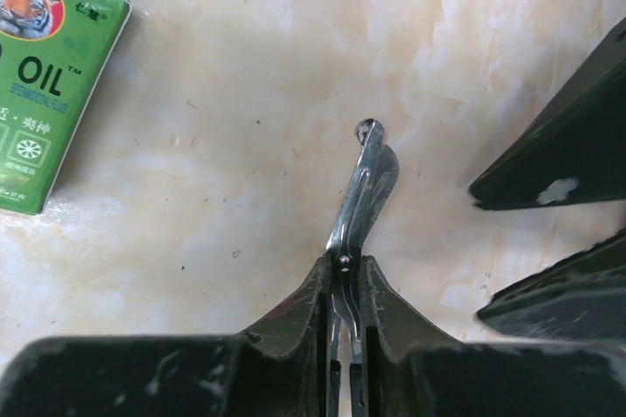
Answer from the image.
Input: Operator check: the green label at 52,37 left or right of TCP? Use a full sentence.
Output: To center on the green label at 52,37, the arm must translate left.
